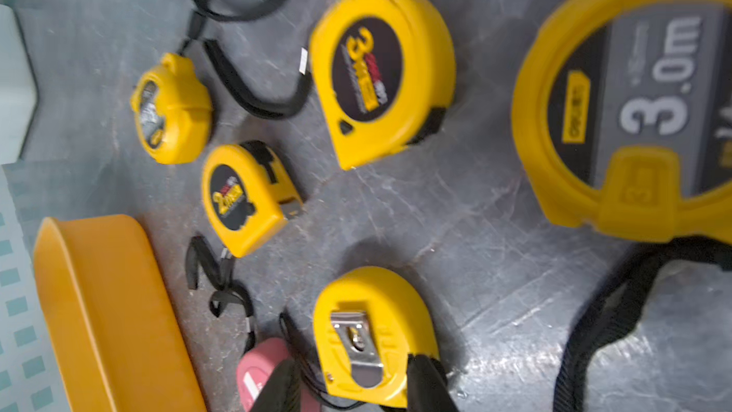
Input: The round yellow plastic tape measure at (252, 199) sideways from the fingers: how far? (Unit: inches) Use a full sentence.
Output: Relative to the jaws, the side-to-side position of the round yellow plastic tape measure at (252, 199) is 2.1 inches left.
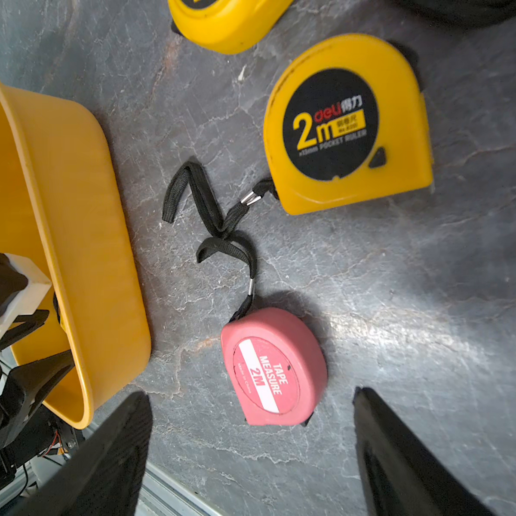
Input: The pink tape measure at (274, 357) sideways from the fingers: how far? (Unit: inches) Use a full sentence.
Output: Relative to the jaws, the side-to-side position of the pink tape measure at (274, 357) is 0.5 inches right.
